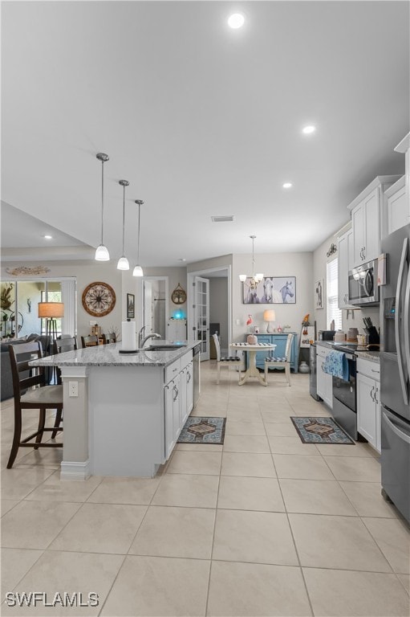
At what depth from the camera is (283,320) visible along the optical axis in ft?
24.7

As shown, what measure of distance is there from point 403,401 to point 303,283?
575 cm

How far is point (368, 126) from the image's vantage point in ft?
8.54

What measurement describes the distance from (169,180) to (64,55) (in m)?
1.77

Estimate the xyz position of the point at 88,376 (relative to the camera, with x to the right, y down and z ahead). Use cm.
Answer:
(-92, 54, 261)

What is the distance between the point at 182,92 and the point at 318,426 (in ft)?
11.3

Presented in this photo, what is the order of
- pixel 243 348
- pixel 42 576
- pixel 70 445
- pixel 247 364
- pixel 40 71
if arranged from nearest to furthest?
pixel 42 576
pixel 40 71
pixel 70 445
pixel 243 348
pixel 247 364

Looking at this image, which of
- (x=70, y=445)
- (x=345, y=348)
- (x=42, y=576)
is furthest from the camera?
(x=345, y=348)

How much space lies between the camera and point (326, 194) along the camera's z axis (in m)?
4.01

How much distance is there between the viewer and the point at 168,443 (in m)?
2.68

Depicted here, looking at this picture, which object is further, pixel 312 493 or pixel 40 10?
pixel 312 493

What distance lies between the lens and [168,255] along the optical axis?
7660 mm

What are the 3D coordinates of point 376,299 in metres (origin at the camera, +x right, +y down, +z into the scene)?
(1.71, -0.09, 3.29)

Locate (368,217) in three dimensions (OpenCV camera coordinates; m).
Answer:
(1.73, -0.96, 3.48)

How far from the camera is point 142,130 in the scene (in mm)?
2615

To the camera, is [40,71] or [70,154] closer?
[40,71]

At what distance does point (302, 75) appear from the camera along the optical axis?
2039 mm

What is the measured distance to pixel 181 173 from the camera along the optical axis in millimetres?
3420

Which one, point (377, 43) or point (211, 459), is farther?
point (211, 459)

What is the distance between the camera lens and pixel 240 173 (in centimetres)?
344

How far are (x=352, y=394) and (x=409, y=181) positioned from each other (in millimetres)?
2024

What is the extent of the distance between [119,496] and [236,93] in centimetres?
285

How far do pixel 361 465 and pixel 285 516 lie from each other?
3.50 ft
